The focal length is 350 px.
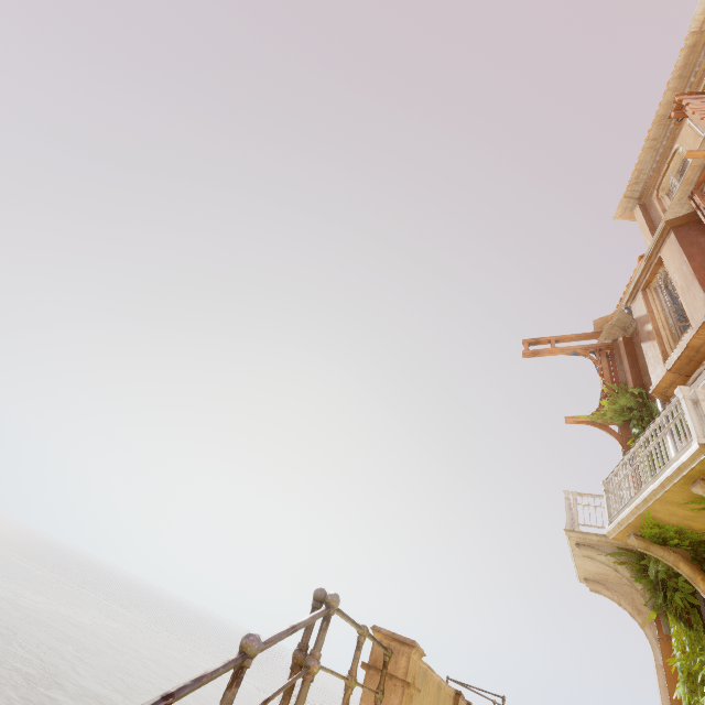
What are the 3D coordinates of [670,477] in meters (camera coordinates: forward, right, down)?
(5.52, 4.97, 1.96)

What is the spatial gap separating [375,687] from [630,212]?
55.4 feet

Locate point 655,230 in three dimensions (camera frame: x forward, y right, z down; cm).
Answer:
(1159, 998, -400)

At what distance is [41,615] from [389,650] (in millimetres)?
75804

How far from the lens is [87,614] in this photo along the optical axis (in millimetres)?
70562

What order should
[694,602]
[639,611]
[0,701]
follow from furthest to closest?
[0,701] > [639,611] > [694,602]

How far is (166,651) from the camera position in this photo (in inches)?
2783

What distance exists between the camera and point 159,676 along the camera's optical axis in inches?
1922

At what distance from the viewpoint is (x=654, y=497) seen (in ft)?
19.4

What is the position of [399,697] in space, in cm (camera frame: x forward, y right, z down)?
(371, 49, 363)

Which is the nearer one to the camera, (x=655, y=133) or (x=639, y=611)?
(x=639, y=611)

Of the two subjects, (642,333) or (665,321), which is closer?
(665,321)

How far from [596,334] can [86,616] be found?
96.1m

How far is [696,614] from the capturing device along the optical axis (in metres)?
6.86

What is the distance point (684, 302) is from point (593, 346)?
5.19 metres

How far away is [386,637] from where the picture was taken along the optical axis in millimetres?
4082

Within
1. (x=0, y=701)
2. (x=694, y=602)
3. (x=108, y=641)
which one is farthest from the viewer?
(x=108, y=641)

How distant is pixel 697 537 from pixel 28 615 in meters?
74.0

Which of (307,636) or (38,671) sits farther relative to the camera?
(38,671)

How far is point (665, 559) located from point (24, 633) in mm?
61316

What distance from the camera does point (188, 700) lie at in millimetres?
44531

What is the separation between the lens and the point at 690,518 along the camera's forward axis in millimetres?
5934

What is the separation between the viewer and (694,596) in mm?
6953
